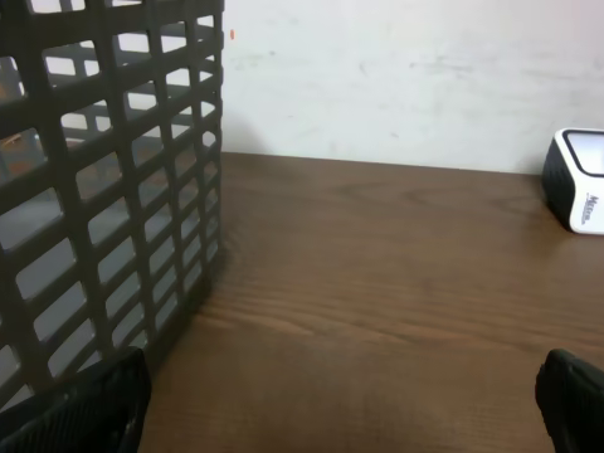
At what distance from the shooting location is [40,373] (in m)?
0.182

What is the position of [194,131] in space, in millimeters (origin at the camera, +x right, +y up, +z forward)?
(-69, 62, 272)

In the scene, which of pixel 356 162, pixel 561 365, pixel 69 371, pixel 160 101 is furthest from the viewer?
pixel 356 162

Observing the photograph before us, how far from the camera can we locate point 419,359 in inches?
11.79

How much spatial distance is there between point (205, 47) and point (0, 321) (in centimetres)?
19.2

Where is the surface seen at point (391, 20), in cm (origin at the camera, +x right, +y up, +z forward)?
(11.0, 25.1, 48.8)

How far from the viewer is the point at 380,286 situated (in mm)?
370

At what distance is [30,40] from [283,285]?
26.7 centimetres

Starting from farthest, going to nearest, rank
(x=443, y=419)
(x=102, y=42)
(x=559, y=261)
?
(x=559, y=261) → (x=443, y=419) → (x=102, y=42)

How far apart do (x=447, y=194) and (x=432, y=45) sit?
0.613 ft

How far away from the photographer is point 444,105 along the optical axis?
0.533 metres

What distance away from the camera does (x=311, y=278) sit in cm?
38.3

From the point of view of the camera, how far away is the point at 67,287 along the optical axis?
0.610ft

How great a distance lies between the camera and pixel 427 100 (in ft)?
1.750

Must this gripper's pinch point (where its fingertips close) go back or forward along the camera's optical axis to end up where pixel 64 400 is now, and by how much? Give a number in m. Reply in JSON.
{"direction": "back", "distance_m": 0.021}

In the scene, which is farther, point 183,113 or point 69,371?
point 183,113

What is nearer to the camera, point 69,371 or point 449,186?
point 69,371

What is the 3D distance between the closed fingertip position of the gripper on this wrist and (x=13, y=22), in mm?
148

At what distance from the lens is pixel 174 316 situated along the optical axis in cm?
30.0

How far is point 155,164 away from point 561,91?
51.9 cm

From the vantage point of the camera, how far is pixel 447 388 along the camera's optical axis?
27.7 centimetres

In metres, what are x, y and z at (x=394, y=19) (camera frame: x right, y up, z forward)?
(0.113, 0.252, 0.487)

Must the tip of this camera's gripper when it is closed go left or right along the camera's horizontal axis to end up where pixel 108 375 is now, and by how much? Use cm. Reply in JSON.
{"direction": "left", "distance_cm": 4.7}

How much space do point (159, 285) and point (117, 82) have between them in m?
0.135

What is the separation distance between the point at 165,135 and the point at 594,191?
1.374 ft

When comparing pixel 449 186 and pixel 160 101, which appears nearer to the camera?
pixel 160 101

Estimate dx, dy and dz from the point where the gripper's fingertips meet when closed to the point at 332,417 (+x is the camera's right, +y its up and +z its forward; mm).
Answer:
(12, -90, 168)
